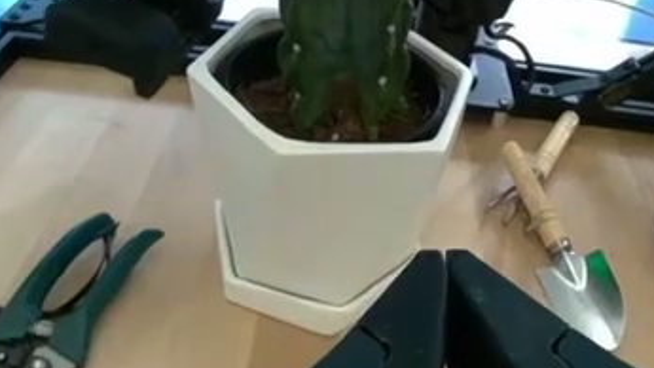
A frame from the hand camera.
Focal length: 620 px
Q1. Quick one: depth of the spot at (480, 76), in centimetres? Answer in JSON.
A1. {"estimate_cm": 53.0}

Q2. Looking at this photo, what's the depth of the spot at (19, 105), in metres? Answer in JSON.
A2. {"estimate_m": 0.492}

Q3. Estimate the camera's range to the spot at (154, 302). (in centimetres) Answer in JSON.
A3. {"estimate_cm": 36.5}

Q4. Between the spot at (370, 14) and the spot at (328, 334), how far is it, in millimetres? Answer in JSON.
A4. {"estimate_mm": 183}

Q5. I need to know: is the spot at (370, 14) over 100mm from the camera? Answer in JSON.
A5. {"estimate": true}

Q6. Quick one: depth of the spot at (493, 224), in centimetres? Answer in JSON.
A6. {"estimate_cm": 43.4}

